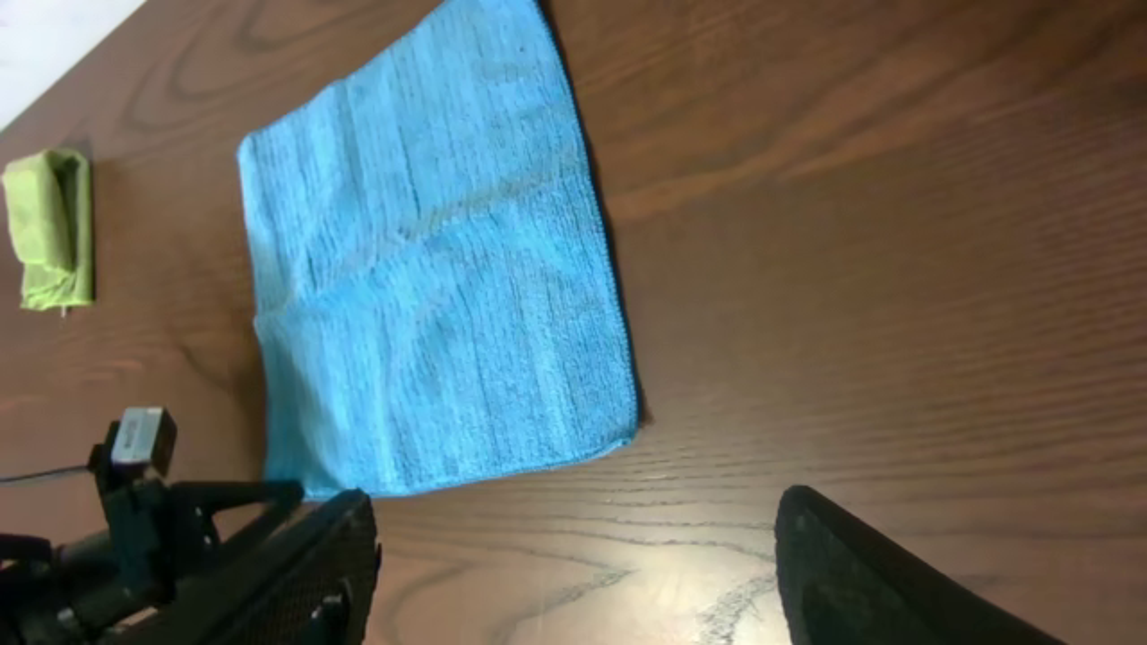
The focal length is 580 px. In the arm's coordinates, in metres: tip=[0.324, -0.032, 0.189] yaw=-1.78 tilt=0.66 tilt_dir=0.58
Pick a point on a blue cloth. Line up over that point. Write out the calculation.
Blue cloth: at (439, 328)
Going straight down, the gripper lands at: (779, 402)
Error right in the picture ≈ -0.205 m
Error up in the picture ≈ 0.034 m
Picture right, in the arm's axes = (cos(yaw), sin(yaw)) = (cos(-1.78), sin(-1.78)) = (-0.208, -0.978)
Picture up, in the arm's axes = (-sin(yaw), cos(yaw)) = (0.978, -0.208)
Move = error right × picture right + error up × picture up = -0.205 × (-0.208, -0.978) + 0.034 × (0.978, -0.208) = (0.076, 0.193) m
Goal = tip + move = (0.324, -0.032) + (0.076, 0.193) = (0.400, 0.161) m
Length of the move = √(0.076² + 0.193²) = 0.207 m
Lined up before moving (within 0.02 m)? 0.207 ≥ 0.02, so no
